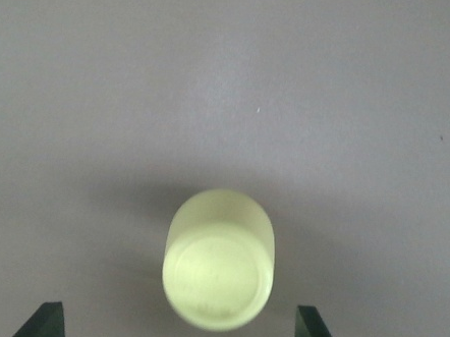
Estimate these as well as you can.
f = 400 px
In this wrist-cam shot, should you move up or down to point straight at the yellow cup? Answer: up
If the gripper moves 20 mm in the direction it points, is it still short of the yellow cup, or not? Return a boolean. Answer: true
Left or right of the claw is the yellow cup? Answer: right
